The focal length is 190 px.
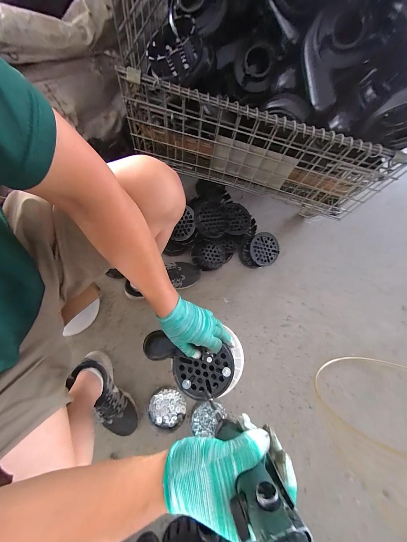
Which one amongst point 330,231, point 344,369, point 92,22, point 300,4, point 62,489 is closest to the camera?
point 62,489

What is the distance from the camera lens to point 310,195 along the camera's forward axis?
670 millimetres

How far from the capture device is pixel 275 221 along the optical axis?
34.08 inches

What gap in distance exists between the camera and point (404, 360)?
750 mm

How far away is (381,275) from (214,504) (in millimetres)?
1022

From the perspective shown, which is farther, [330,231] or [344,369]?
[330,231]

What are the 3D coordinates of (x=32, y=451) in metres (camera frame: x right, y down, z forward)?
(-0.256, 0.271, 0.273)

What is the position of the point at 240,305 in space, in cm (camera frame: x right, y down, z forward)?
(14.9, 14.1, 77.6)

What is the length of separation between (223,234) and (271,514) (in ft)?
2.130

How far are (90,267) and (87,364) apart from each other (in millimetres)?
389

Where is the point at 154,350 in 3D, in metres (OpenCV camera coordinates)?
(-0.123, 0.200, 0.467)

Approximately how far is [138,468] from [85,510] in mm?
55

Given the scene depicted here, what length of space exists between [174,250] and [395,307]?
93.0 centimetres

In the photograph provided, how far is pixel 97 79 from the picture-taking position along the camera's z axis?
591mm

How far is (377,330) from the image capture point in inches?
30.43

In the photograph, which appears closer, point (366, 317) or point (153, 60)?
point (153, 60)

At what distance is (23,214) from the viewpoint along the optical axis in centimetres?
29.5

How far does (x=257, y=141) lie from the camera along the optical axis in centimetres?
53.3

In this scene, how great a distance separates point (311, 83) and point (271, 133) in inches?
5.58

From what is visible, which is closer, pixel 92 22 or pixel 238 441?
pixel 238 441

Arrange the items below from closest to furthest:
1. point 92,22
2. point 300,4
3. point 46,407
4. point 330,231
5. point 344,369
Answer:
point 46,407 < point 300,4 < point 92,22 < point 344,369 < point 330,231

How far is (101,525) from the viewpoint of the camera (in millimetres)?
183

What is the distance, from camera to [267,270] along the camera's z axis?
32.48 inches
